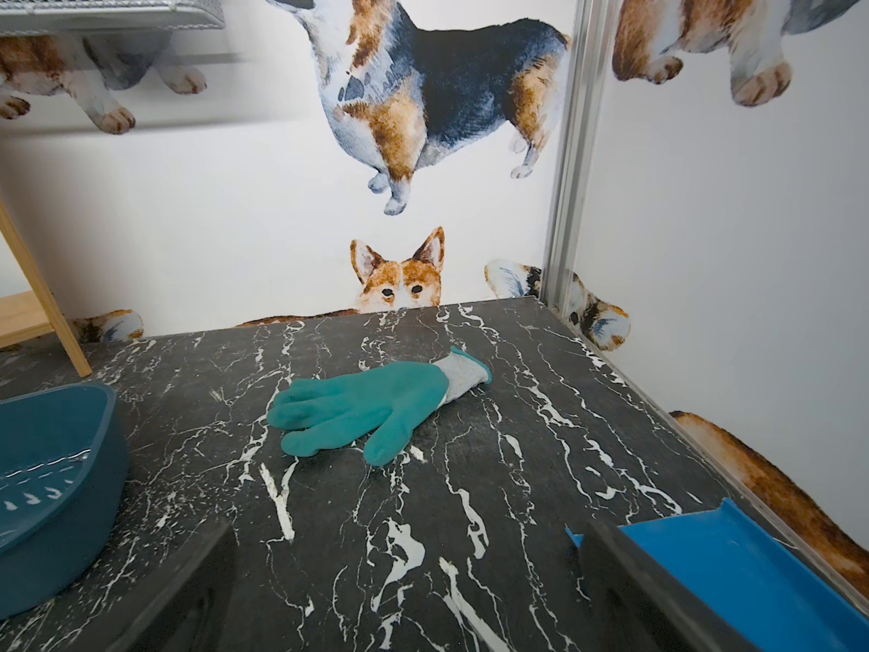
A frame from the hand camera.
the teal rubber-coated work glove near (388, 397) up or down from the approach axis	down
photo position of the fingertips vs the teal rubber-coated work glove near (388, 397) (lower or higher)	lower
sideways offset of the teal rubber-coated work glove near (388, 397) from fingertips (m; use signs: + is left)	0.024
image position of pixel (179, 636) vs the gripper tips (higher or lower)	lower
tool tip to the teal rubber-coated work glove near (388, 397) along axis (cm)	23.1
